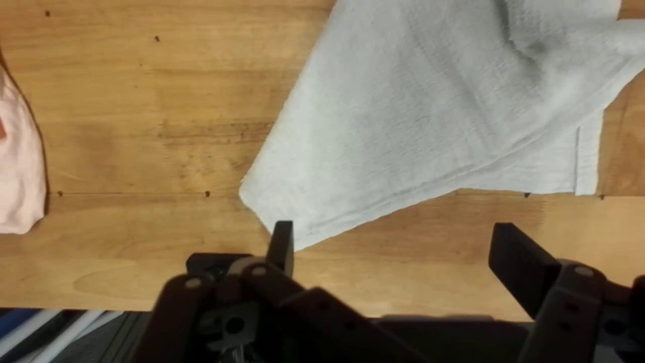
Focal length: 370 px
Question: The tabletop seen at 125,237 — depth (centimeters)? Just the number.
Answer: 38.9

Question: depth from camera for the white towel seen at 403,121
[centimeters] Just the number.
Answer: 31.5

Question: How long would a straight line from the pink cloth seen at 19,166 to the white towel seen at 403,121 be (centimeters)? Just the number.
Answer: 35.7

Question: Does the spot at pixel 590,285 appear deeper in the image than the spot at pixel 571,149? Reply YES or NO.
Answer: NO

